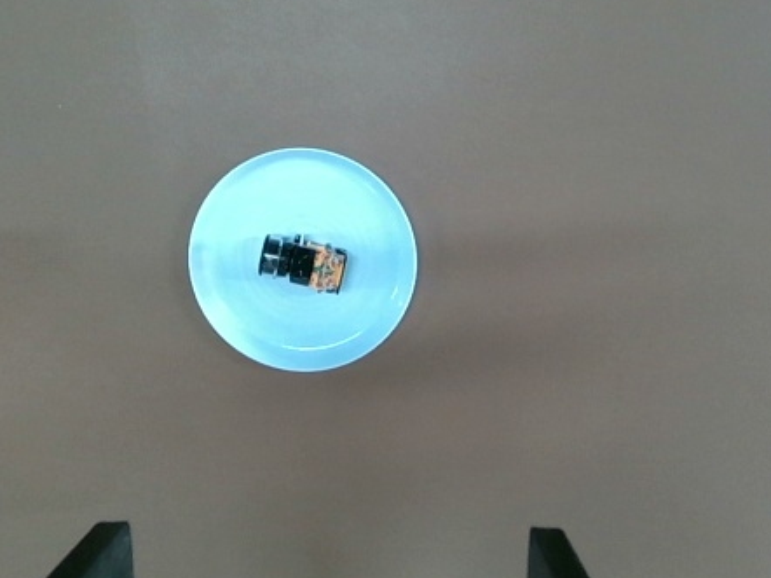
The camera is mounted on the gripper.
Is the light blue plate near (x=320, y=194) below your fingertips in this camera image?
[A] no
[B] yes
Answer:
[A] no
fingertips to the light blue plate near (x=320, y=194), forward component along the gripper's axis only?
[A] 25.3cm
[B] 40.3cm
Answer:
[B] 40.3cm
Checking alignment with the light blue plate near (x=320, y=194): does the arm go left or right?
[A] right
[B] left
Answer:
[B] left
